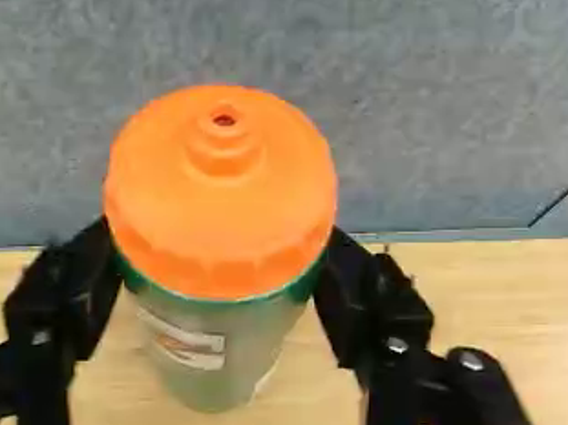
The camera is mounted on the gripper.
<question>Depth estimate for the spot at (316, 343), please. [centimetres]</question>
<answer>31.0</answer>
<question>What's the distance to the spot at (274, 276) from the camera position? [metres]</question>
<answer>0.121</answer>
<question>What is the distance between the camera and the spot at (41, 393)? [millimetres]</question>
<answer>106</answer>
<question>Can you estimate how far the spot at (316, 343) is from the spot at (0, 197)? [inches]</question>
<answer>9.5</answer>
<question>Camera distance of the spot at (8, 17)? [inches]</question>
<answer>6.9</answer>
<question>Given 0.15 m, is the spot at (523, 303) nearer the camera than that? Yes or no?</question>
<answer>No.</answer>
